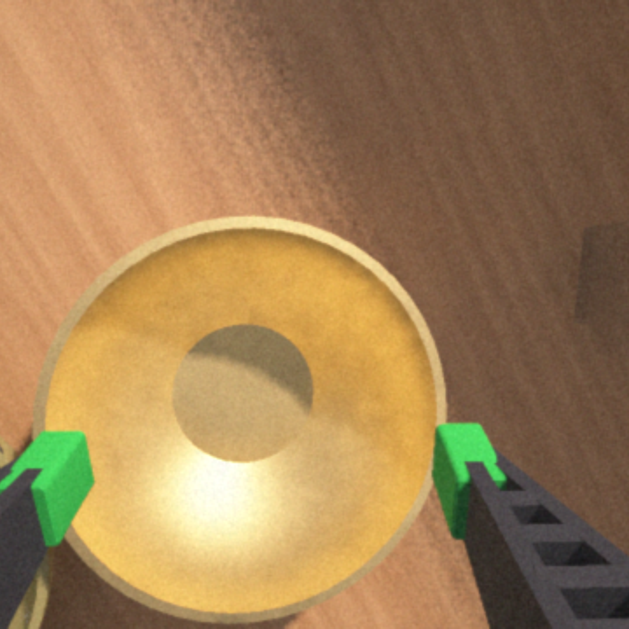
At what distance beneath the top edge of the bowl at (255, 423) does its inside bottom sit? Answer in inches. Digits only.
2
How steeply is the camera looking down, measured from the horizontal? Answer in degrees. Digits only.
78
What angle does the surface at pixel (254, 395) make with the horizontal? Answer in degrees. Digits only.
0
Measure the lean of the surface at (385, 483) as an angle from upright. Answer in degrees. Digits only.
26
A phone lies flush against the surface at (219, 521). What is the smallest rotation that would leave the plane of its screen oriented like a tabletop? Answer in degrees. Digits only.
45
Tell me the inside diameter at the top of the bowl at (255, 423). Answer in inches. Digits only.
5
